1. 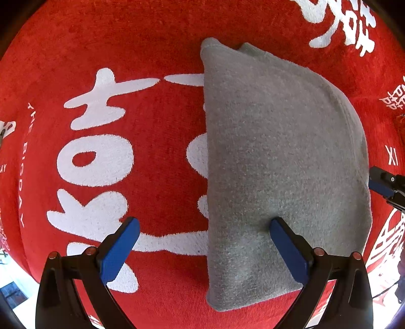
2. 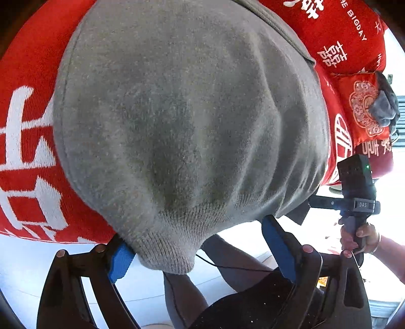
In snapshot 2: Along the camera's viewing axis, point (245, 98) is 4.6 inches out.
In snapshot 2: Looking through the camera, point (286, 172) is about 4.5 inches away.
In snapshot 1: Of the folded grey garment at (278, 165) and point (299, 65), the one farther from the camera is point (299, 65).
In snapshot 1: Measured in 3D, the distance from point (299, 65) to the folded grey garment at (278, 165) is 7.8 inches.
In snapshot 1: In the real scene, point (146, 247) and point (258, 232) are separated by 5.6 inches, point to point.
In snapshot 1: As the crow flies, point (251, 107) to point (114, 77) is 10.0 inches.
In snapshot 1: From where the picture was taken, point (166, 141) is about 8.0 inches away.
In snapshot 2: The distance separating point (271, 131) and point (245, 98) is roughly 1.6 inches.
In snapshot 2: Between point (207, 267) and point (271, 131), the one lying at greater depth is point (207, 267).
